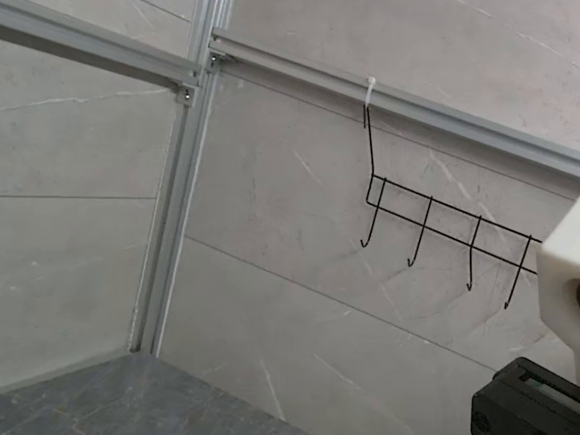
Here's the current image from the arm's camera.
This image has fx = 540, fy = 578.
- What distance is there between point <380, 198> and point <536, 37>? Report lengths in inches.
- About 11.7 inches.
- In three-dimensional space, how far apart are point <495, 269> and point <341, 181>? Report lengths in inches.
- Just about 10.4 inches.
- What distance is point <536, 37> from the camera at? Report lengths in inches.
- The camera is 26.8 inches from point <536, 37>.
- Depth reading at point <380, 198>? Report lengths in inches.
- Depth: 31.5 inches.
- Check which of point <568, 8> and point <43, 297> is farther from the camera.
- Point <43, 297> is farther.
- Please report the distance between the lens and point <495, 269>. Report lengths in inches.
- The camera is 27.9 inches from point <495, 269>.
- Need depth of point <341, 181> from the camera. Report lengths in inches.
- Around 32.8 inches.
